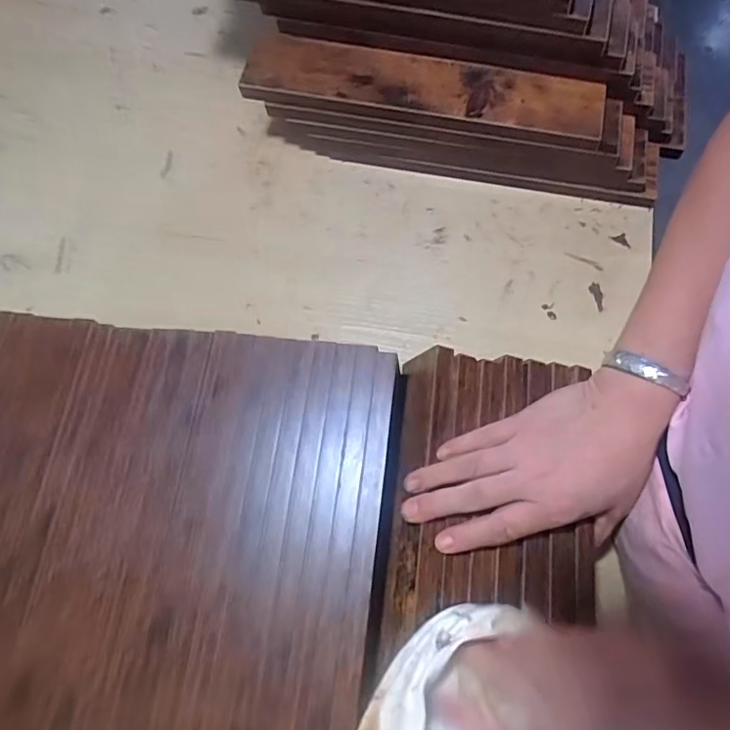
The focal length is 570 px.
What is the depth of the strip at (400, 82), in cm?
49.1
